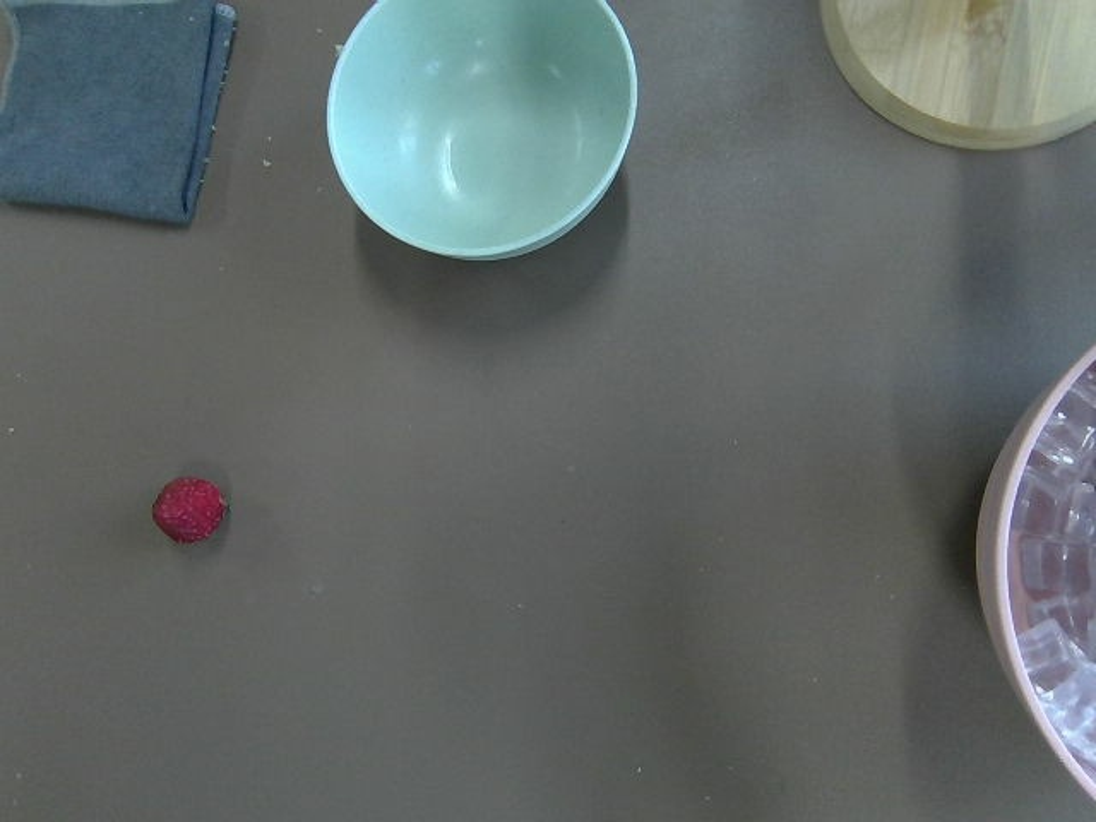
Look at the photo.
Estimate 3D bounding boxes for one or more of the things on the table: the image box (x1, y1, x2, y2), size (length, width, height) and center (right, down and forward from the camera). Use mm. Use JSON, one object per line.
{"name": "red raspberry", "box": [152, 478, 228, 543], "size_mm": [28, 23, 32], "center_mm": [-169, 48, 381]}

